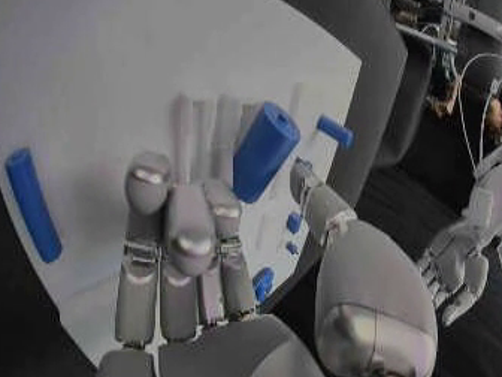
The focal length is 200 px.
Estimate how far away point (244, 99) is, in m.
0.148
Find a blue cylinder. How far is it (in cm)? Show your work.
Location: (272, 133)
Endpoints: (242, 143), (281, 165)
Apparent size = √((281 - 242)² + (165 - 143)²) = 45 px
Actual size ≈ 3.1 cm
Depth = focal length × actual size / apparent size = 200 × 3.1 / 45 = 13.8 cm
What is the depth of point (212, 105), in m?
0.128
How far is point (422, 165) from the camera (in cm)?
237.4
